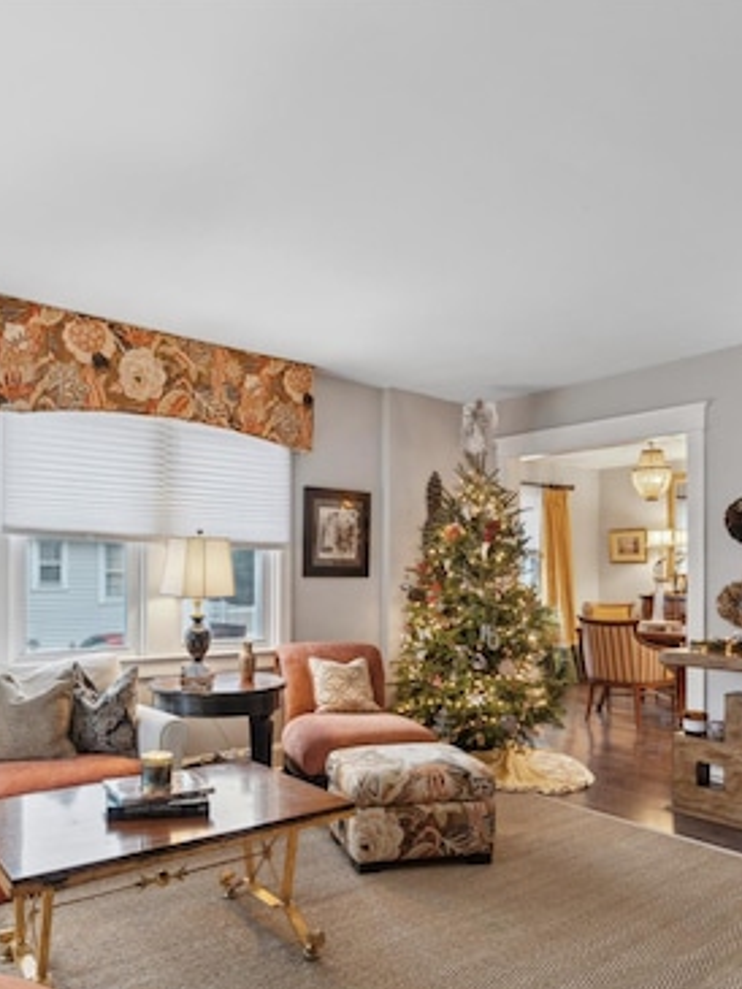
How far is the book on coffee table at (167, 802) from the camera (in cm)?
231.7
